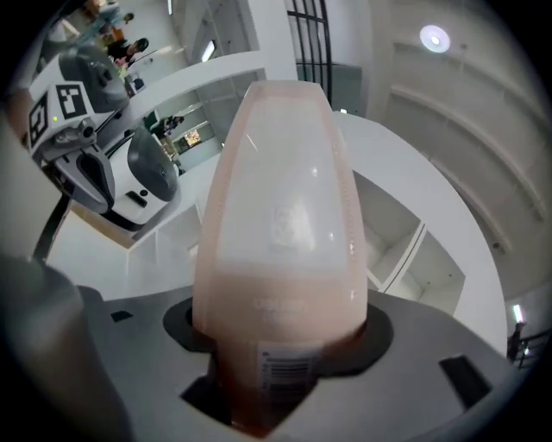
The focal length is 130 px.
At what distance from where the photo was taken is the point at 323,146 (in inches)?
3.18

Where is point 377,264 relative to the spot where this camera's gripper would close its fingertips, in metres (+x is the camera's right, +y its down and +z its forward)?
(0.421, 0.136, 0.340)

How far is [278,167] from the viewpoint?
2.96 inches

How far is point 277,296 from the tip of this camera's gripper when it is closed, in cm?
5.3

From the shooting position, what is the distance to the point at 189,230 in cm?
58.7

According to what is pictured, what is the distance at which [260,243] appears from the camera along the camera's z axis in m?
0.064

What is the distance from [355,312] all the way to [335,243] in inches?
1.58

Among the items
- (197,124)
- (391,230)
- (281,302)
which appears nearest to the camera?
(281,302)

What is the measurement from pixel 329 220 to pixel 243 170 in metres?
0.058

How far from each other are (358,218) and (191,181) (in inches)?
51.28

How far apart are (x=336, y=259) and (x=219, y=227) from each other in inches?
2.51

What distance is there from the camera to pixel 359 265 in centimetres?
6.2

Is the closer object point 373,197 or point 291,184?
point 291,184

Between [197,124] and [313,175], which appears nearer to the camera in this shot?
[313,175]

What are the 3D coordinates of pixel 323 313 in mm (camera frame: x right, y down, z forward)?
(23, 47, 55)

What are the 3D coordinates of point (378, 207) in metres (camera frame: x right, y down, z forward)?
(0.414, -0.047, 0.457)

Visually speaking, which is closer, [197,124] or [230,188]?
[230,188]

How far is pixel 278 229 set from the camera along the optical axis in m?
0.066

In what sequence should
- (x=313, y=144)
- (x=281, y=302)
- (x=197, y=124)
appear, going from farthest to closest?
(x=197, y=124) > (x=313, y=144) > (x=281, y=302)

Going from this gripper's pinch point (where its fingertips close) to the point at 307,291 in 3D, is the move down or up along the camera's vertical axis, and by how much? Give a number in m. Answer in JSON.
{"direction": "up", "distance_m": 0.018}

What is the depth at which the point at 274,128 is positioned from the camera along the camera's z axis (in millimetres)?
85

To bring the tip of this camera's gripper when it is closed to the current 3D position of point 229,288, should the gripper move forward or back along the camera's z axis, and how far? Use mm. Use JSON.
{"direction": "back", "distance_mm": 49}

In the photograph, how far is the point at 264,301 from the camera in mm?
56

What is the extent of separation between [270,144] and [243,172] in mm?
27

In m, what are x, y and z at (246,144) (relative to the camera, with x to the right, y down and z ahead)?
(-0.021, -0.051, 0.081)

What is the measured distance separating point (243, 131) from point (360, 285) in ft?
0.409

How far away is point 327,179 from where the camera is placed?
0.244 ft
